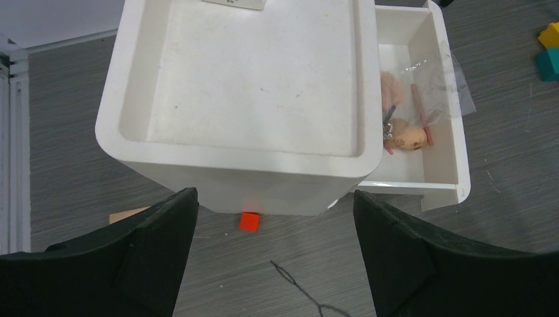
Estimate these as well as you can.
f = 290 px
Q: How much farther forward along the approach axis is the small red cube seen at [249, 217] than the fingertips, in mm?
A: 119 mm
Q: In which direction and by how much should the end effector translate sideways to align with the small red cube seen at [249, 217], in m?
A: 0.041 m to the left
